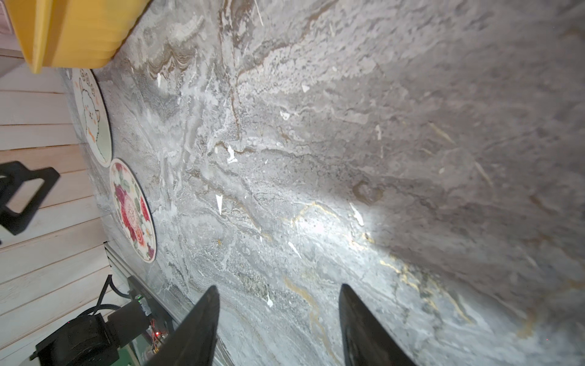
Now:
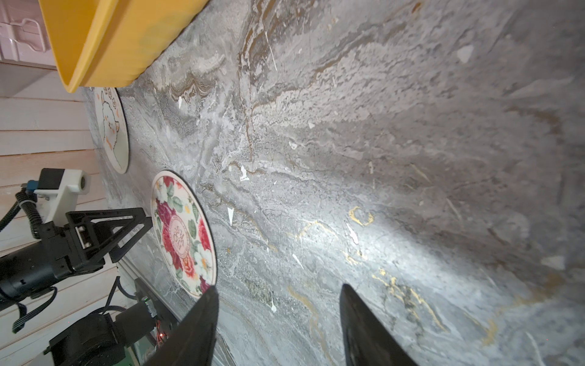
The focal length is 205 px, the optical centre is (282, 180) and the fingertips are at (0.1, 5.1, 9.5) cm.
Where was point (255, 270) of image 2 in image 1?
[248, 262]
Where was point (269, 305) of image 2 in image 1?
[265, 299]
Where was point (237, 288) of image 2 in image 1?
[230, 283]
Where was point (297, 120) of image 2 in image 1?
[288, 84]
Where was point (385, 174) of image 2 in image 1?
[396, 138]
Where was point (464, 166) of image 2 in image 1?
[499, 118]
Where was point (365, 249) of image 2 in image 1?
[371, 232]
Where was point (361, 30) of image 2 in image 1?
out of view
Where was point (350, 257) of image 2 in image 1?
[355, 242]
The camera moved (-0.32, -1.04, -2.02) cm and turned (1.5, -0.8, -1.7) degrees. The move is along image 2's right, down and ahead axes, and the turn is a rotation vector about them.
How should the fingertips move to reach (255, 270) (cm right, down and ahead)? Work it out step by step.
Same point in image 1: (248, 262)
Lens distortion: small
Corrected for the turn = (248, 262) rotated by (-1.5, 0.8, 1.7) degrees = (248, 267)
Shift in x = 248 − 255 = -7 px, too small to triangulate
Depth by eye ≈ 20.6 cm
Right of the camera ≈ -2.7 cm
Down from the camera ≈ 8.4 cm
Offset = (right, down, depth) − fingertips = (-2.7, 8.4, 20.6) − (0.1, 5.1, 9.5) = (-2.8, 3.3, 11.1) cm
Would the fingertips close on that exact spot? no
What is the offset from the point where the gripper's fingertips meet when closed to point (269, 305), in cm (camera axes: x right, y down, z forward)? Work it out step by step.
Same point in image 1: (265, 299)
Lens distortion: small
Corrected for the turn = (265, 299) rotated by (-1.5, 0.8, 1.7) degrees = (264, 306)
Shift in x = 264 − 269 = -5 px, too small to triangulate
Depth by eye ≈ 20.3 cm
Right of the camera ≈ -1.2 cm
Down from the camera ≈ 11.5 cm
Offset = (right, down, depth) − fingertips = (-1.2, 11.5, 20.3) − (0.1, 5.1, 9.5) = (-1.3, 6.4, 10.8) cm
Would the fingertips close on that exact spot? no
